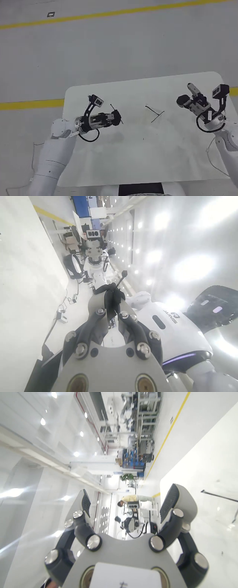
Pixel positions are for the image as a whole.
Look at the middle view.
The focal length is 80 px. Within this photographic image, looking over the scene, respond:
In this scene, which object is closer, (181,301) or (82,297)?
(82,297)

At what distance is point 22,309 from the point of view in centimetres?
26.7

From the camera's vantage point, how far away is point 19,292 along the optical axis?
0.888 feet

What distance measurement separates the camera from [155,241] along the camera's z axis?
233.10 inches

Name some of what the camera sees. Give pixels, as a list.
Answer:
- zip tie (120,280)

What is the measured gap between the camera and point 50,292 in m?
0.434

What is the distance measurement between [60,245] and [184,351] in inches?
118.28

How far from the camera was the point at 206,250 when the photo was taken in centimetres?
401.9

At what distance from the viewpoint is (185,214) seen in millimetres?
4330

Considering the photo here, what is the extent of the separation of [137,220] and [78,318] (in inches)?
319.12

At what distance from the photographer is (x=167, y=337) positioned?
32.0 cm

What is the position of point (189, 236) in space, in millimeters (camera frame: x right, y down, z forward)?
(3986, -3038, 4407)

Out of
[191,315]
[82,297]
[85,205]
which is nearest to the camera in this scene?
[191,315]

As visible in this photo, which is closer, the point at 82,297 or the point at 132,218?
the point at 82,297

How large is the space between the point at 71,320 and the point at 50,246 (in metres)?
1.961

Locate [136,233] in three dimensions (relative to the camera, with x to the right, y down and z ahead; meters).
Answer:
(1.810, -5.016, 6.899)

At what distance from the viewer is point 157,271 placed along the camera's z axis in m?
6.457

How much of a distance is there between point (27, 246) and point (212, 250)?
6328mm
